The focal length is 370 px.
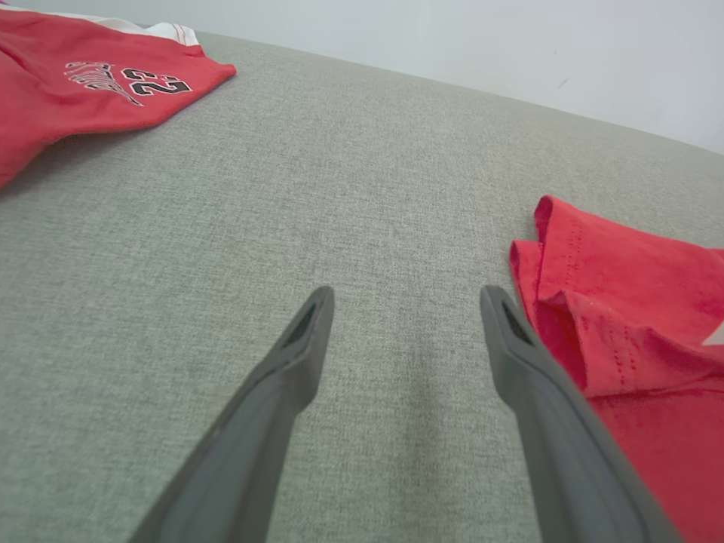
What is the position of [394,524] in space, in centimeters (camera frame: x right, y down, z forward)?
(1.0, 7.5, 10.9)

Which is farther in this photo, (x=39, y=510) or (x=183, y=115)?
(x=183, y=115)

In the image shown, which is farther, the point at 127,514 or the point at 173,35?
the point at 173,35

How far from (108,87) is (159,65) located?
0.208 ft

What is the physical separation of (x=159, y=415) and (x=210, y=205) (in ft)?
0.30

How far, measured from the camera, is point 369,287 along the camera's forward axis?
15.5cm

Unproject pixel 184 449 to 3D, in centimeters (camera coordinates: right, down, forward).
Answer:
(-5.3, 5.3, 11.6)

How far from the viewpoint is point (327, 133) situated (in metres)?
0.22

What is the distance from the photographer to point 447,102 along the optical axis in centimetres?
28.7

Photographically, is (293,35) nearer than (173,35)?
No

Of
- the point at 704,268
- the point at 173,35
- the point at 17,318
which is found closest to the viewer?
the point at 17,318

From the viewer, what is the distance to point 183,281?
14.7 centimetres

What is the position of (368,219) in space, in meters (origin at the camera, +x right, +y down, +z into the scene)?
(0.003, -0.025, 0.178)

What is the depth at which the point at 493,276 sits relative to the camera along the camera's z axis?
16.6cm

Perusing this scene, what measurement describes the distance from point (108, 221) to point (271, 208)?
0.211 ft

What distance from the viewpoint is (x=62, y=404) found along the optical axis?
0.12 m

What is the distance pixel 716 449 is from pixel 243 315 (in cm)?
17.6

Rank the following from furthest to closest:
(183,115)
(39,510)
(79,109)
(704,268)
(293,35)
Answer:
(293,35) > (183,115) > (79,109) > (704,268) > (39,510)

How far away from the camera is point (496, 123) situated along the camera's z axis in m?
0.27

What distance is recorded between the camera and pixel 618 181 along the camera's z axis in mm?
228

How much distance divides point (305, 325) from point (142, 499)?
72mm

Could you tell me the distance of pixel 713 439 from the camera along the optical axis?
116mm
